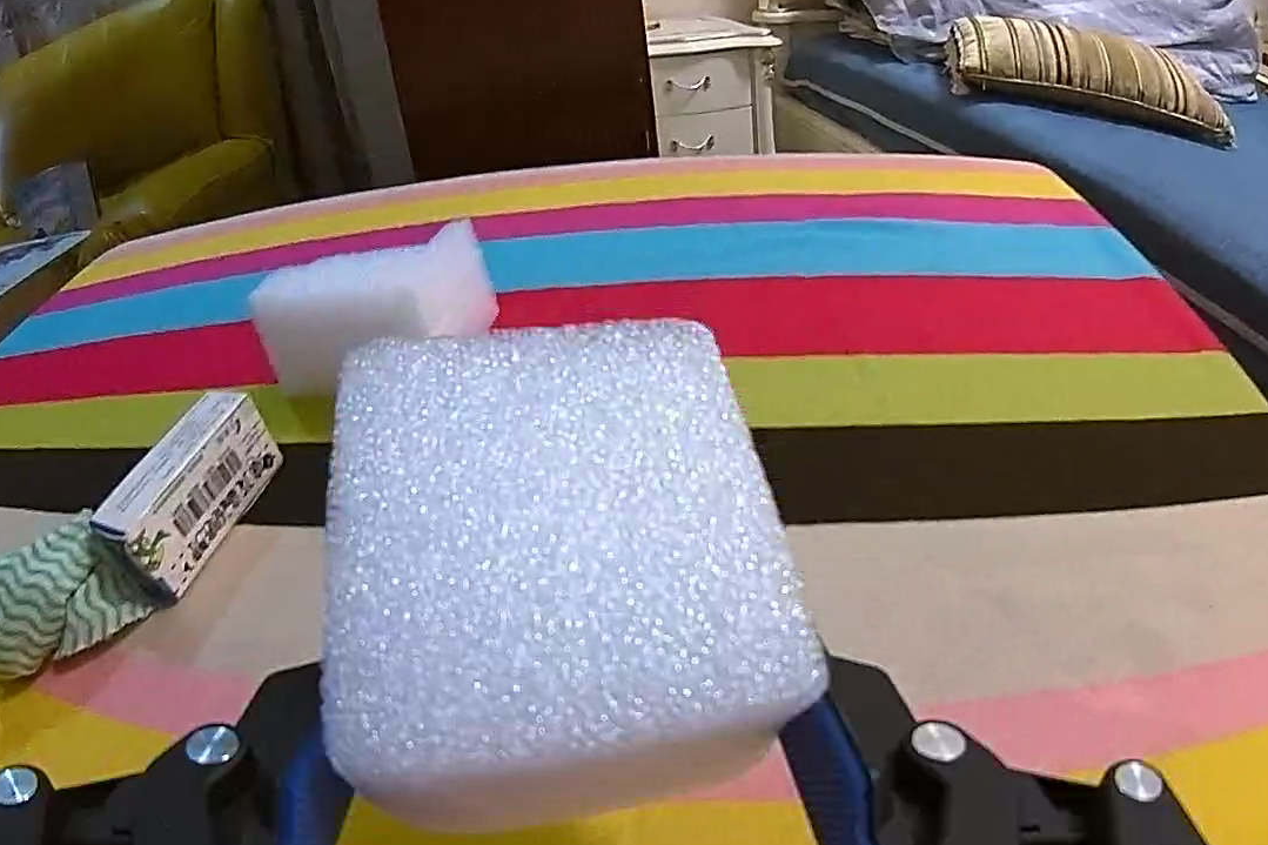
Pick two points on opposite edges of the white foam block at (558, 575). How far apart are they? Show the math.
Actual size: about 5.8 cm
Opposite edges: (324, 597), (792, 555)
Size in pixels = sqrt((792 - 324)^2 + (597 - 555)^2) = 470 px
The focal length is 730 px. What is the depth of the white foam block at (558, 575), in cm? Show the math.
Depth = focal length * actual size / size in pixels = 730 * 5.8 / 470 = 9.0 cm
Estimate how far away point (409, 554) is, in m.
0.08
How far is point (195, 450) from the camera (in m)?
0.21
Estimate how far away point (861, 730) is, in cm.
7.7
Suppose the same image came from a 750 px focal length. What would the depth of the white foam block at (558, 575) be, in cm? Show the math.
Depth = focal length * actual size / size in pixels = 750 * 5.8 / 470 = 9.3 cm
